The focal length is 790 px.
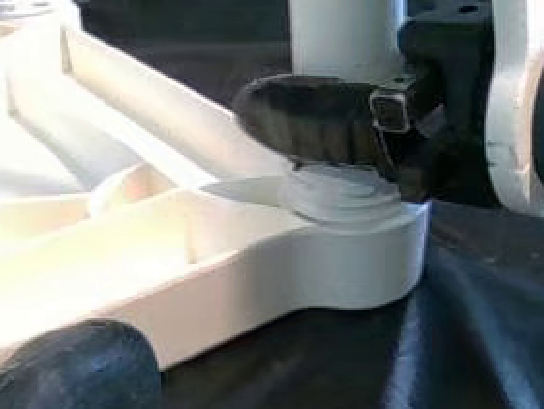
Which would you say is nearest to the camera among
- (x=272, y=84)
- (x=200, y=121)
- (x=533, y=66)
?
(x=533, y=66)

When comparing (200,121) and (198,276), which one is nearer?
(198,276)

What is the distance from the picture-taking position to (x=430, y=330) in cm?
26.4

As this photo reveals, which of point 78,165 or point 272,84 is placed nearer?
point 272,84

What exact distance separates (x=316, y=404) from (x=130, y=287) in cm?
6.7

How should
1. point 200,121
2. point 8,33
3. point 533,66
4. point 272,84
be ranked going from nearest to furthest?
point 533,66, point 272,84, point 200,121, point 8,33

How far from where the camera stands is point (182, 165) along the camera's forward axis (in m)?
0.32

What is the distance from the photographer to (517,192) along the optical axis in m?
0.21

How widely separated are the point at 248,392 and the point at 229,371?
1.3cm

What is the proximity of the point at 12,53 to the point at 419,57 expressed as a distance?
0.930 ft

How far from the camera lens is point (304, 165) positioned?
0.866 feet

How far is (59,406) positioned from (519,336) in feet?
0.69

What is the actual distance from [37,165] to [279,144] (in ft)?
0.56

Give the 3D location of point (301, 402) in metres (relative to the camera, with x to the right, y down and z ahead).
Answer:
(0.009, 0.061, 0.241)

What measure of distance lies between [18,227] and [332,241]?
110 millimetres

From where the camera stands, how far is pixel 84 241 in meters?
0.24

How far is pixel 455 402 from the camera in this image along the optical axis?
0.767ft

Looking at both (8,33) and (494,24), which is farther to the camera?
(8,33)

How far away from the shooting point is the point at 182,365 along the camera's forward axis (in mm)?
264

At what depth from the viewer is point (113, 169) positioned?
1.113 ft

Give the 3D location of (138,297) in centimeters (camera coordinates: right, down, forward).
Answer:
(-3.9, 2.8, 23.5)

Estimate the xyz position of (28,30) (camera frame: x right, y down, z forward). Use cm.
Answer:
(-13.3, -9.5, 45.3)

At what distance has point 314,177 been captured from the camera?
0.855ft
